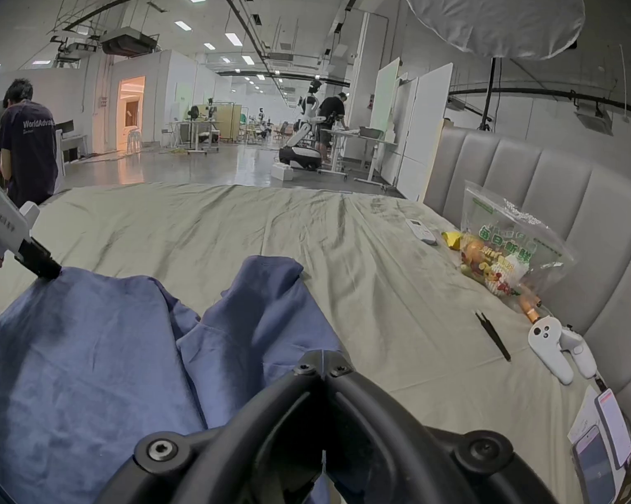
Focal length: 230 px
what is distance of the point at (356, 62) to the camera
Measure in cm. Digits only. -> 435.5
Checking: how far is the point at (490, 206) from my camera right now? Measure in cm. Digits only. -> 34.5
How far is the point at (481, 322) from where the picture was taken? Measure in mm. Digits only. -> 316
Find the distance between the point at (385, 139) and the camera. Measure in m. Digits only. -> 3.252
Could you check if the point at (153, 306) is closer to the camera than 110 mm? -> no
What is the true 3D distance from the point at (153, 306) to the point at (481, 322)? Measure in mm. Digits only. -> 503
